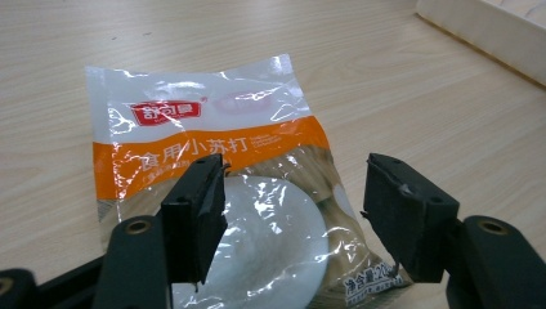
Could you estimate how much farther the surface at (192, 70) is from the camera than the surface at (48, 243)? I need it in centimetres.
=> About 11.5 centimeters
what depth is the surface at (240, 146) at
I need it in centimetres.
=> About 18.6 centimeters
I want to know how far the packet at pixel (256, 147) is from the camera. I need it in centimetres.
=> About 18.7 centimeters
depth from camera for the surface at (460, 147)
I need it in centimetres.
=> About 23.2 centimeters
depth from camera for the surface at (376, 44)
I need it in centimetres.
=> About 33.6 centimeters
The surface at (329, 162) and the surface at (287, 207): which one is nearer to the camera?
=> The surface at (287, 207)
